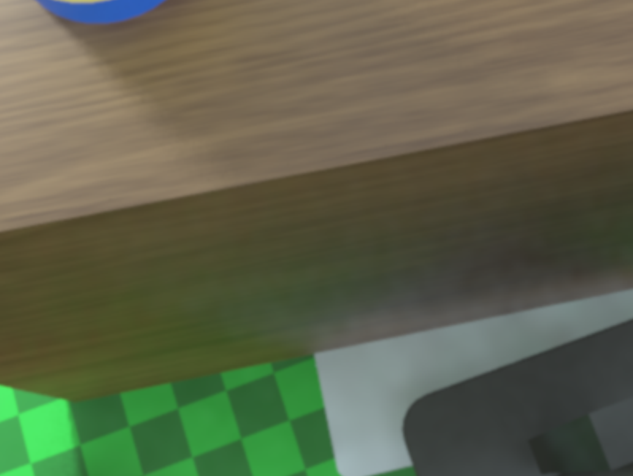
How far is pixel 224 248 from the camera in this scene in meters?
0.387

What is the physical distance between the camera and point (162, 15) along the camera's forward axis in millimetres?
337

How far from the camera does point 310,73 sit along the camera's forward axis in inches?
12.78

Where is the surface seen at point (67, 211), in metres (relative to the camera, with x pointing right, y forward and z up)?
(-0.081, 0.322, 0.009)

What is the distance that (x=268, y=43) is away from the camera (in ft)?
1.080

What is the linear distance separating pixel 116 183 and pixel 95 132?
20 mm

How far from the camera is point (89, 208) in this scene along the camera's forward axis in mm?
321

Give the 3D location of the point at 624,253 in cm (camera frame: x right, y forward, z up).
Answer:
(18.3, 54.3, -0.9)

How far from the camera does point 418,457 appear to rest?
0.661 meters

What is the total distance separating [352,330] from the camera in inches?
24.93

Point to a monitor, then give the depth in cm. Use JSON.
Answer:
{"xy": [500, 456], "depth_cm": 65.4}

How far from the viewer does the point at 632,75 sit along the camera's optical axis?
1.019 feet
